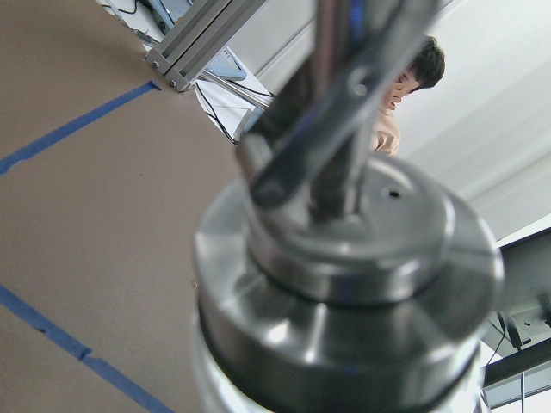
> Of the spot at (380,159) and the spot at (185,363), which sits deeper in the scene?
spot at (185,363)
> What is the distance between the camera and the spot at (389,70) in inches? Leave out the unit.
4.1
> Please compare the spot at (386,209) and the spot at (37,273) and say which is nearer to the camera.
spot at (386,209)
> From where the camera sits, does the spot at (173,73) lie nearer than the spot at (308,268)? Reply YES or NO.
NO
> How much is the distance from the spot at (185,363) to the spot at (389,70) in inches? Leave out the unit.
11.2
